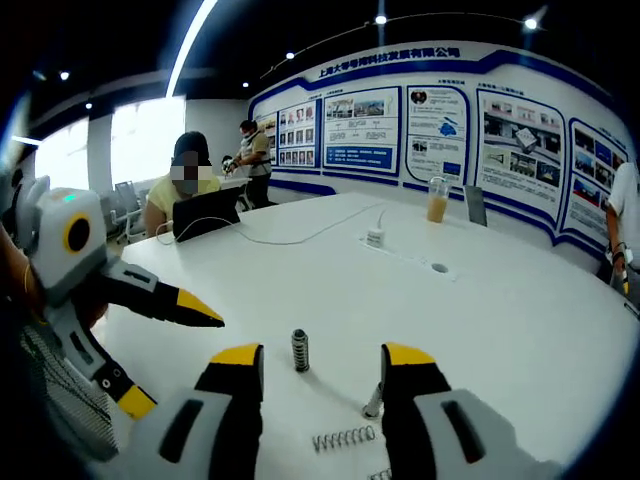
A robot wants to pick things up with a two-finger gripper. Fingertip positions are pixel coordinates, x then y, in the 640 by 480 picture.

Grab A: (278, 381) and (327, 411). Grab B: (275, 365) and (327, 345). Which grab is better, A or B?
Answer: B

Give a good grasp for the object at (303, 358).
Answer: [[280, 341], [323, 364]]

